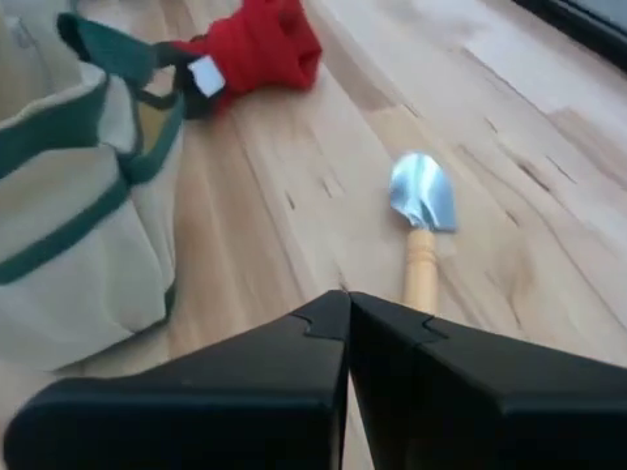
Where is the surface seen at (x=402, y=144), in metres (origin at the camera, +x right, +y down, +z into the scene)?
(0.067, -0.068, 0.320)

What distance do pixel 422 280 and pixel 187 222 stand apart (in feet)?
0.512

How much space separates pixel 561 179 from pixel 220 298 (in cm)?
23.6

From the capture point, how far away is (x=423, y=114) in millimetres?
342

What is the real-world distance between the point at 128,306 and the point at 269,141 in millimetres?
176

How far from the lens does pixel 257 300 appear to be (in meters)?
0.242

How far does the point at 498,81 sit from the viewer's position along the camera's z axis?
0.364 m

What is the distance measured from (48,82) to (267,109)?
159 mm

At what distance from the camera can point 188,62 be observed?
321 mm

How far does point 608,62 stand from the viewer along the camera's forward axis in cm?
37.4

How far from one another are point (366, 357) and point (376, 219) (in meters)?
0.195

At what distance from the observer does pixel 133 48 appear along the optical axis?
5.75 inches

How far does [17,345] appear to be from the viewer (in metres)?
0.175

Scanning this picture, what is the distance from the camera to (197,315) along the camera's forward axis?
238mm

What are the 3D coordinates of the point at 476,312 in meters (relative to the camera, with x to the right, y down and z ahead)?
(0.087, 0.042, 0.229)

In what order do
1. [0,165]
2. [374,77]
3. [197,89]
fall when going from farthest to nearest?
[374,77]
[197,89]
[0,165]

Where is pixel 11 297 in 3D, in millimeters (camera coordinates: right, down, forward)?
(-110, 23, 152)

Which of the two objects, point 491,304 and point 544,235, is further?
point 544,235

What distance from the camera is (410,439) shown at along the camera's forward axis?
6.9 cm

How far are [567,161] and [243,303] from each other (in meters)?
0.242

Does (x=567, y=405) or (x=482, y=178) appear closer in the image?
(x=567, y=405)

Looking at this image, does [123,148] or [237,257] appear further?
[237,257]

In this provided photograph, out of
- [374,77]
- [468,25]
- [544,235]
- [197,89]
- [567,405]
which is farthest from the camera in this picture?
[468,25]
